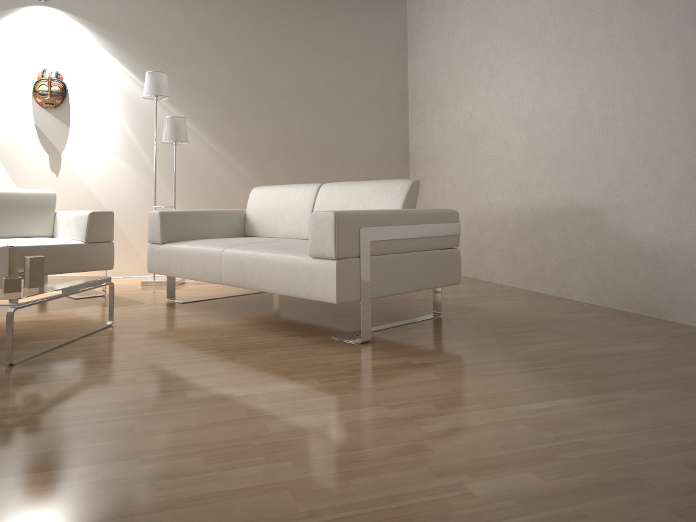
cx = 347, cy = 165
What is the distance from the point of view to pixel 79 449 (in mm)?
1493

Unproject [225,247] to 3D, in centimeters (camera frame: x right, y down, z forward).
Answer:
(-66, 44, 318)

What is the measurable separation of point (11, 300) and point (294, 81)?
3677 mm

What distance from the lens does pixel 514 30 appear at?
4.32 metres

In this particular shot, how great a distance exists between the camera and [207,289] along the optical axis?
4.30 metres

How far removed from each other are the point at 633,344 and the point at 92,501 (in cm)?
218

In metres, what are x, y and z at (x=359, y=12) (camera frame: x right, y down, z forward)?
(0.11, -1.52, 5.92)

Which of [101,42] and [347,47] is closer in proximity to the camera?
[101,42]

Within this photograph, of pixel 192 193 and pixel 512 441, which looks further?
pixel 192 193

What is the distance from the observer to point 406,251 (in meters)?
2.82

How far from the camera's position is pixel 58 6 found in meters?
5.03

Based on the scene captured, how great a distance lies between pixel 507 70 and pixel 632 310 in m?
1.92

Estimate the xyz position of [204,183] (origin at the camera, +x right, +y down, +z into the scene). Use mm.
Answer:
(-1287, 162, 5328)

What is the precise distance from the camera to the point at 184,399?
1866 mm

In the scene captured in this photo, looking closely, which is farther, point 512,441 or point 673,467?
point 512,441

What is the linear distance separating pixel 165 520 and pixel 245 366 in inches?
43.5

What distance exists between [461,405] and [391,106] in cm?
438

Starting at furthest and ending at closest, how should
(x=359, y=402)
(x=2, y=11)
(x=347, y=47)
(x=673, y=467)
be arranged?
(x=347, y=47), (x=2, y=11), (x=359, y=402), (x=673, y=467)

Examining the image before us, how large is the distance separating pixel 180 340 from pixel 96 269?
1.51m

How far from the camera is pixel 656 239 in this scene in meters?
3.10

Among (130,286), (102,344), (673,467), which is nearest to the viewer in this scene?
(673,467)

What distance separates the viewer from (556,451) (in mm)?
1452

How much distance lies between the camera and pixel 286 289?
8.97 ft
